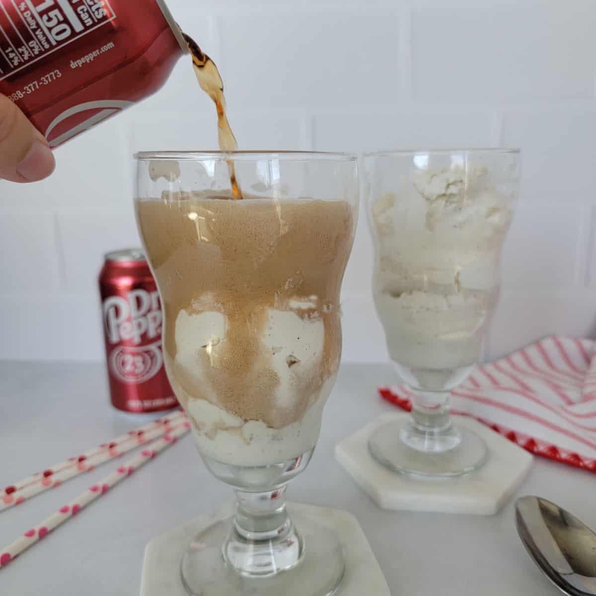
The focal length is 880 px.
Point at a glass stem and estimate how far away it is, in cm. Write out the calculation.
Pixel: (262, 534)
Edge pixels: (261, 574), (262, 491)
Apparent size = √((262 - 261)² + (574 - 491)²) = 83 px
Real size ≈ 4.0 cm
Distance = focal length · real size / apparent size = 880 · 4.0 / 83 = 42.4 cm
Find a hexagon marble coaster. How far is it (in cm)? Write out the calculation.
Pixel: (438, 489)
Edge pixels: (338, 461), (522, 479)
Apparent size = √((522 - 338)² + (479 - 461)²) = 185 px
Real size ≈ 10.1 cm
Distance = focal length · real size / apparent size = 880 · 10.1 / 185 = 48.0 cm
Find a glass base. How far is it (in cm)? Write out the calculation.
Pixel: (428, 450)
Edge pixels: (368, 444), (486, 455)
Apparent size = √((486 - 368)² + (455 - 444)²) = 119 px
Real size ≈ 6.9 cm
Distance = focal length · real size / apparent size = 880 · 6.9 / 119 = 51.0 cm
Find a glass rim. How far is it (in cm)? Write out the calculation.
Pixel: (244, 155)
Edge pixels: (134, 155), (356, 157)
Apparent size = √((356 - 134)² + (157 - 155)²) = 222 px
Real size ≈ 9.2 cm
Distance = focal length · real size / apparent size = 880 · 9.2 / 222 = 36.5 cm
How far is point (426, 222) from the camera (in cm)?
47.4
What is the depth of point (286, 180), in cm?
36.6
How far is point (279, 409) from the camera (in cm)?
38.5
